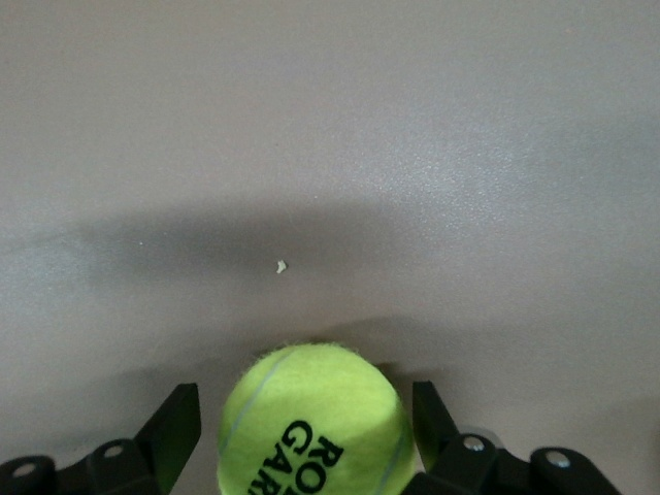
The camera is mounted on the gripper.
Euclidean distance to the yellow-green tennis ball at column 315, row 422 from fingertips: 1.7 in
